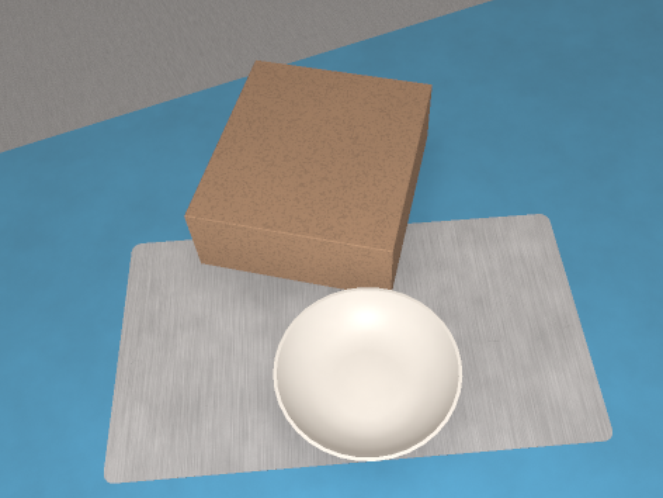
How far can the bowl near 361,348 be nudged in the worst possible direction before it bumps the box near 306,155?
14 millimeters
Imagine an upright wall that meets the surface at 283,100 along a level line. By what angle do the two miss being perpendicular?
0 deg
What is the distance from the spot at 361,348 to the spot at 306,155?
198 millimeters
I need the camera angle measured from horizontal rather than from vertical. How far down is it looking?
55 deg
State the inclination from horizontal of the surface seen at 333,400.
1 deg
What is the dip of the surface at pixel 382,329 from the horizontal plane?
32 deg
